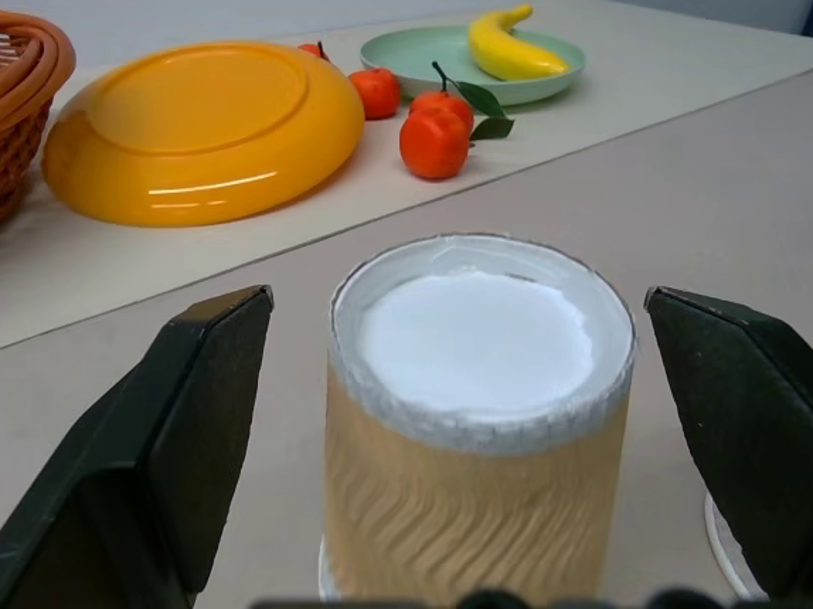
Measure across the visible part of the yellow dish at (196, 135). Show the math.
True size ~ 18.1 cm
Endpoints: (44, 157), (363, 111)
Size in pixels = sqrt((363 - 44)**2 + (157 - 111)**2) = 322 px
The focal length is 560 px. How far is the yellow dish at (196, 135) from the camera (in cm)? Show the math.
Distance = focal length * true size / size in pixels = 560 * 18.1 / 322 = 31.5 cm
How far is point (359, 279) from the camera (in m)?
0.107
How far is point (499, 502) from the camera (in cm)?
8.6
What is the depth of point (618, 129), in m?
0.395
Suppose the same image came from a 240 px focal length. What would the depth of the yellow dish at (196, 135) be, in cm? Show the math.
Distance = focal length * true size / size in pixels = 240 * 18.1 / 322 = 13.5 cm
